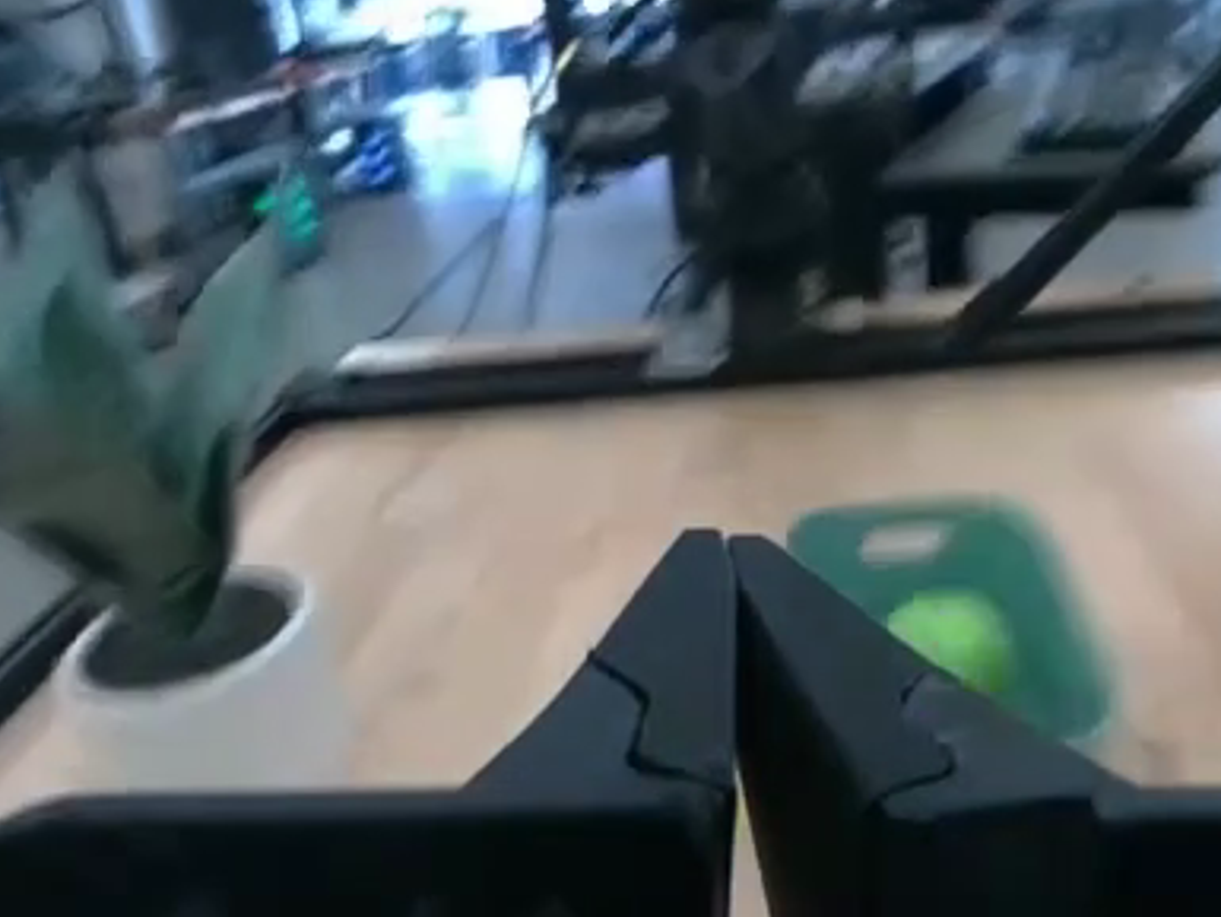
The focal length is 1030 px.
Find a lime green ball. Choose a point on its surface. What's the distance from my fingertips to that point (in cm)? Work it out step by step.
Where the fingertips would meet: at (737, 589), depth: about 11.0 cm
Lime green ball: at (946, 623), depth: about 38.4 cm
Ahead = object depth - fingertip depth = 38.4 - 11.0 = 27.4 cm
Right of the fingertips: about 10.4 cm
Down from the fingertips: about 6.1 cm
Total distance = sqrt(ahead^2 + right^2 + down^2) = sqrt(27.4^2 + 10.4^2 + 6.1^2) = 29.9 cm
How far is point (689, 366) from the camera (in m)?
0.748
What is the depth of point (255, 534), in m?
0.629
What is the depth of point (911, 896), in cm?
5.6
